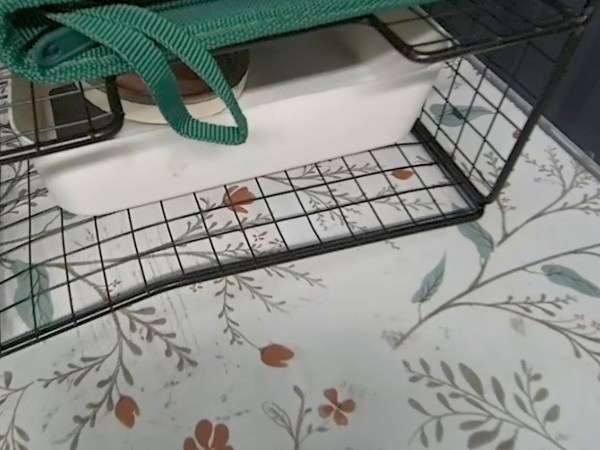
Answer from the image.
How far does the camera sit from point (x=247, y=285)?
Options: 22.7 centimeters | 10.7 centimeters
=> 22.7 centimeters
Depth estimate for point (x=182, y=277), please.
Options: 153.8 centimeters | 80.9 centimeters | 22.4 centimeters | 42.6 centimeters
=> 22.4 centimeters
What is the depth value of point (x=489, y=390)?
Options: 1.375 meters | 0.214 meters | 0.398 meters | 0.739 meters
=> 0.214 meters
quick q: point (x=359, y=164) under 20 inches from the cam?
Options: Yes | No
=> Yes
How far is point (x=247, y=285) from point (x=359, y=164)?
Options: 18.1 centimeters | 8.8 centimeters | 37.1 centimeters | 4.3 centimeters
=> 8.8 centimeters
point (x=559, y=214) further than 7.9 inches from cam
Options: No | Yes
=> Yes
